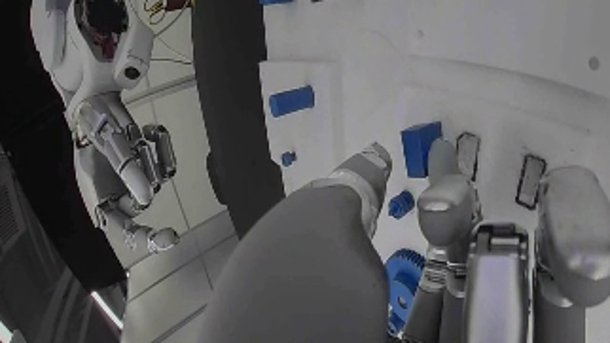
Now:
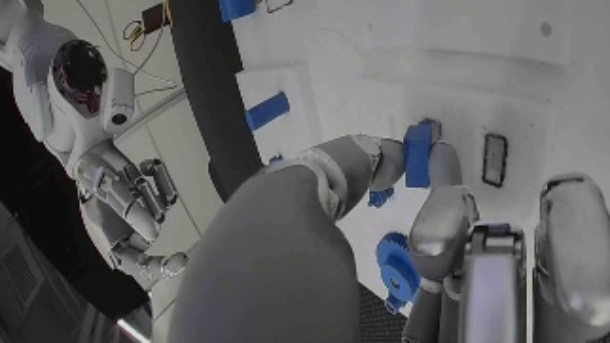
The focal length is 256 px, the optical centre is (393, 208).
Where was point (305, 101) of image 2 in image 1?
[333, 99]
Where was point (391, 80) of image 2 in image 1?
[432, 90]
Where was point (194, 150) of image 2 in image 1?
[194, 138]
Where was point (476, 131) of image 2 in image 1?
[516, 151]
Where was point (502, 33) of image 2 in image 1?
[553, 60]
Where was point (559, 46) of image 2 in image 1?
[604, 80]
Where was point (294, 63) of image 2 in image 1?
[327, 60]
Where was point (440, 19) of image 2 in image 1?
[495, 38]
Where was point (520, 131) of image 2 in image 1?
[559, 156]
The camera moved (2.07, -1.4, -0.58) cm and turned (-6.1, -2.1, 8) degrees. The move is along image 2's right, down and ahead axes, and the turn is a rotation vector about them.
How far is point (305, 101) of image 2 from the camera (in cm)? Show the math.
Match in image 1: (333, 99)
Lens distortion: too large to triangulate
Estimated depth ≈ 19.8 cm
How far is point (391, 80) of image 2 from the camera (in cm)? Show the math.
Match in image 1: (432, 90)
Lens distortion: too large to triangulate
Estimated depth ≈ 14.3 cm
